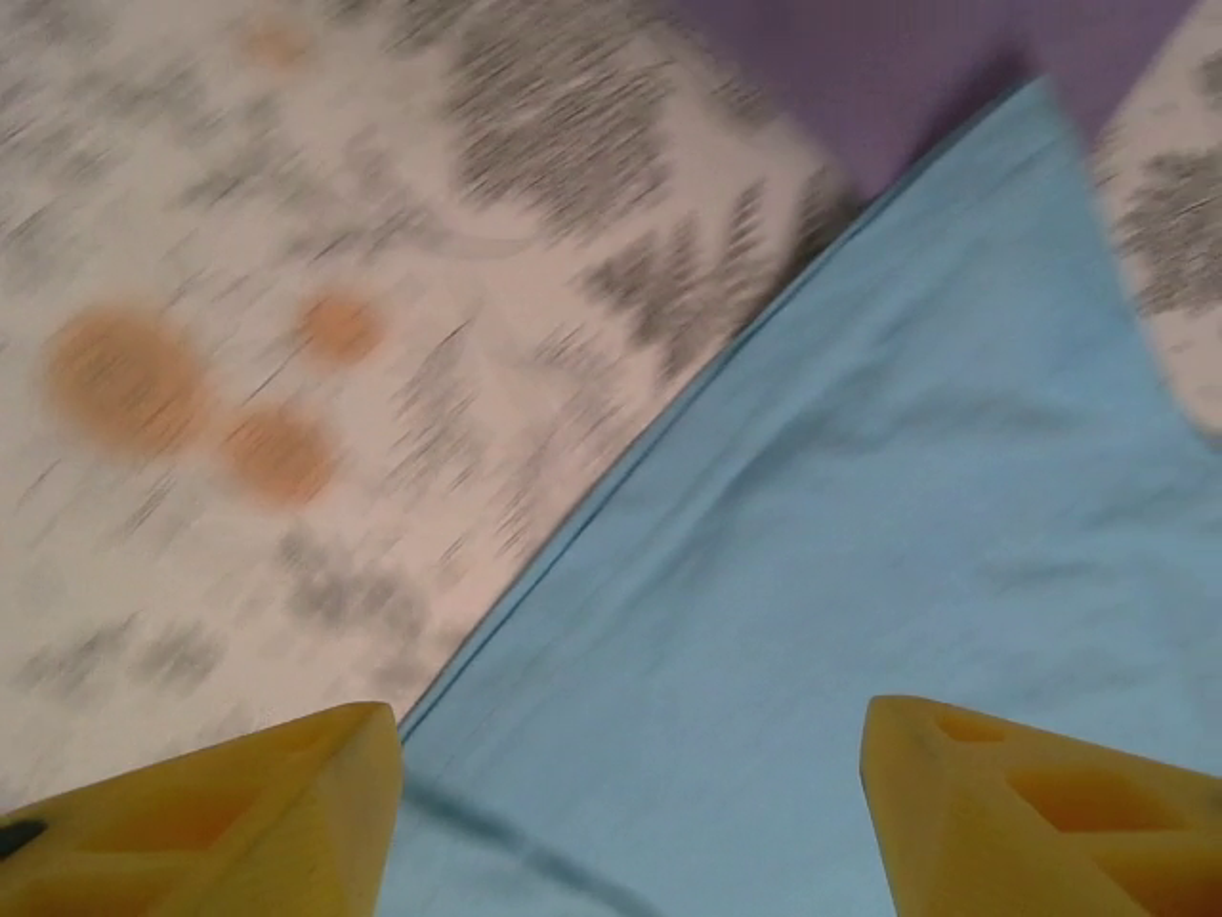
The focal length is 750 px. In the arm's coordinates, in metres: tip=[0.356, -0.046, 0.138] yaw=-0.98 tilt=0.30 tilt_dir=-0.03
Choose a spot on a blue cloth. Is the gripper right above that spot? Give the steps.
Blue cloth: at (858, 553)
Where the gripper would land: (553, 493)
Offset right in the picture ≈ 0.093 m
Offset up in the picture ≈ -0.024 m
Picture right, in the arm's axes = (cos(yaw), sin(yaw)) = (cos(-0.98), sin(-0.98)) = (0.557, -0.830)
Picture up, in the arm's axes = (-sin(yaw), cos(yaw)) = (0.830, 0.557)
Move = offset right × picture right + offset up × picture up = 0.093 × (0.557, -0.830) + (-0.024) × (0.830, 0.557) = (0.032, -0.091) m
Target = tip + move = (0.356, -0.046) + (0.032, -0.091) = (0.388, -0.137) m
Length of the move = √(0.032² + (-0.091)²) = 0.096 m
Lined up (within 0.02 m)? 0.096 ≥ 0.02, so no
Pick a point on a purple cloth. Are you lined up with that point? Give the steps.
Purple cloth: at (917, 77)
Where the gripper would land: (553, 493)
Offset right in the picture ≈ 0.091 m
Offset up in the picture ≈ 0.105 m
Picture right, in the arm's axes = (cos(yaw), sin(yaw)) = (cos(-0.98), sin(-0.98)) = (0.557, -0.830)
Picture up, in the arm's axes = (-sin(yaw), cos(yaw)) = (0.830, 0.557)
Move = offset right × picture right + offset up × picture up = 0.091 × (0.557, -0.830) + 0.105 × (0.830, 0.557) = (0.138, -0.017) m
Target = tip + move = (0.356, -0.046) + (0.138, -0.017) = (0.494, -0.063) m
Length of the move = √(0.138² + (-0.017)²) = 0.139 m
Lined up (within 0.02 m)? 0.139 ≥ 0.02, so no
